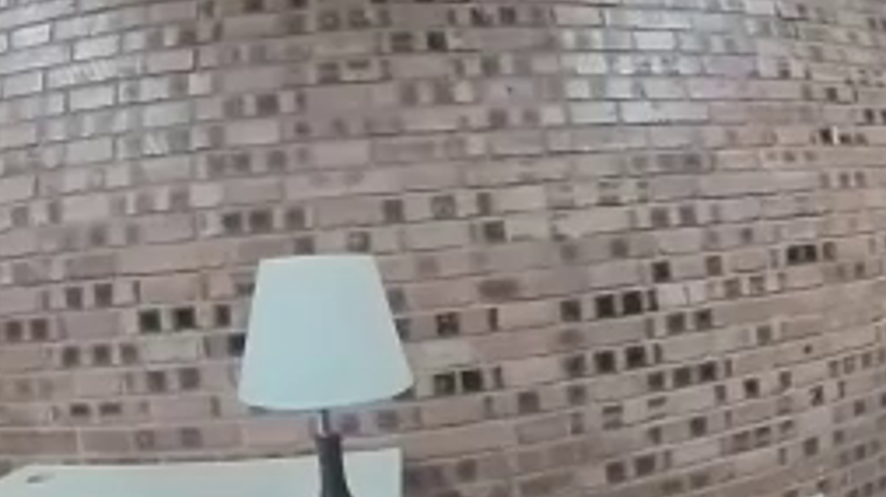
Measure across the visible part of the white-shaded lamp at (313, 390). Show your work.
Actual size ≈ 18.3 cm
Edges: (239, 390), (400, 390)
Size in pixels = 400 − 239 = 161 px
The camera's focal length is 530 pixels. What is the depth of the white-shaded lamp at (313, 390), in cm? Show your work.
Depth = focal length × actual size / size in pixels = 530 × 18.3 / 161 = 60.2 cm
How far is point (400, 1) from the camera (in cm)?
109.1
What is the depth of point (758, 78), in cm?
121.7
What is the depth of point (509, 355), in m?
1.06
